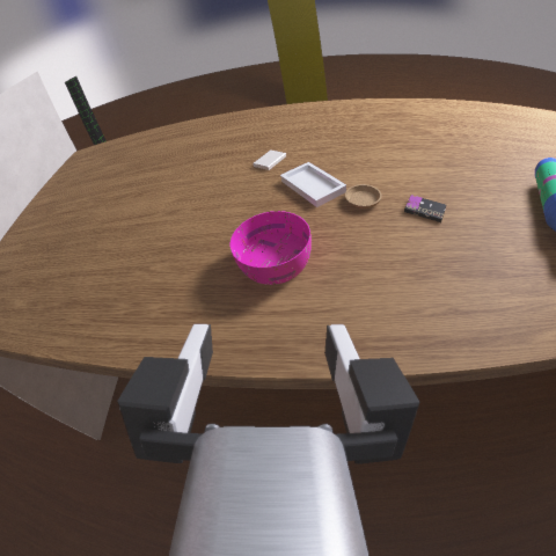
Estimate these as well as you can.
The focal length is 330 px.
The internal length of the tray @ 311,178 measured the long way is 9.1 centimetres.
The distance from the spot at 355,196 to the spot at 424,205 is 11.1 centimetres.
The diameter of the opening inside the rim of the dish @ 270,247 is 10.1 centimetres.
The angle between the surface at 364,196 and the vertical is 88 degrees.
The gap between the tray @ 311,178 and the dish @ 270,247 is 7.0 centimetres.
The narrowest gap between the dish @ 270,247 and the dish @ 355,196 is 9.7 centimetres.
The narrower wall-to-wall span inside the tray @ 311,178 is 4.9 centimetres.
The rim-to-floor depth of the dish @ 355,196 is 0.8 centimetres.
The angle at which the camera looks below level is 49 degrees.
